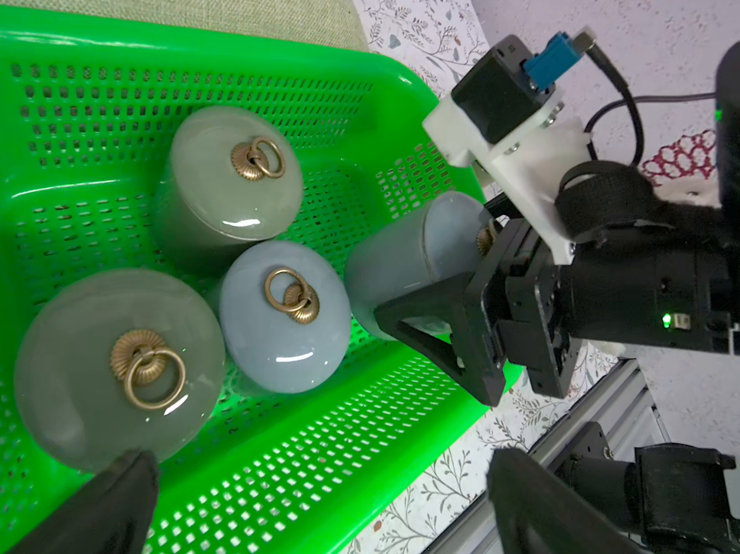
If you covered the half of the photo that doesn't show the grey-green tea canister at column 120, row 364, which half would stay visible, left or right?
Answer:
Left
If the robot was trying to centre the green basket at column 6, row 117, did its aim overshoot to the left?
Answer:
No
